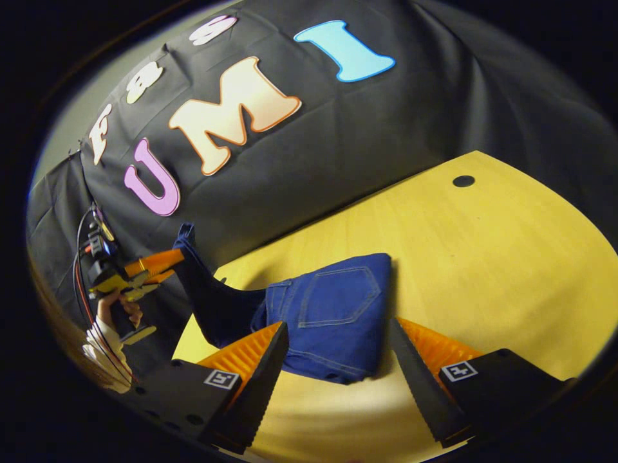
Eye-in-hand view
Prompt: If you measured straight from the spot at pixel (255, 372) to the yellow table located at (502, 258) with a ruler, what would you get?
Response: Approximately 34.5 centimeters.

Prompt: If you measured straight from the spot at pixel (300, 125) to the spot at pixel (297, 330) with a ruler, what would you get?
Response: Approximately 55.7 centimeters.

Prompt: If you measured straight from the spot at pixel (182, 216) to the spot at pixel (257, 202) with a ruler, what would you get?
Response: Approximately 33.5 centimeters.

Prompt: If you measured straight from the spot at pixel (341, 186) to the spot at pixel (324, 210) with a ruler, what would you get?
Response: Approximately 10.7 centimeters.

Prompt: Which has the larger depth value, the yellow table located at (502, 258) or the spot at pixel (255, 372)?
Response: The yellow table located at (502, 258).

